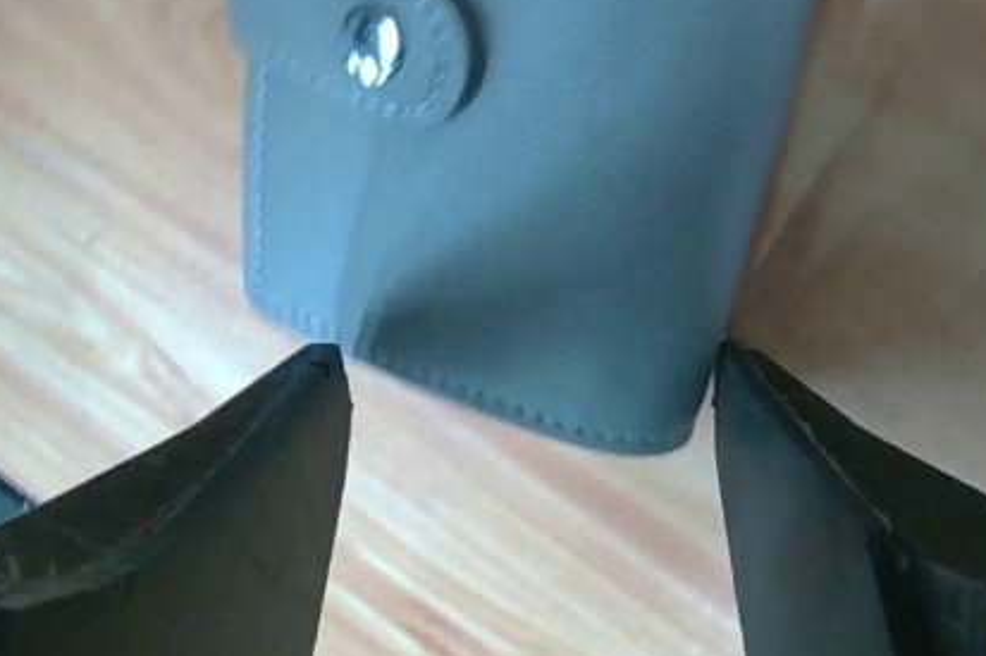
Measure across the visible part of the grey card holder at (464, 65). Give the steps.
True span ~ 7.1 cm
Edges: (251, 65), (798, 65)
Apparent span = 798 - 251 = 547 px
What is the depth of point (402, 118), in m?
0.129
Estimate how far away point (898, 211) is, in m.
0.129
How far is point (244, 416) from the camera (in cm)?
11.2
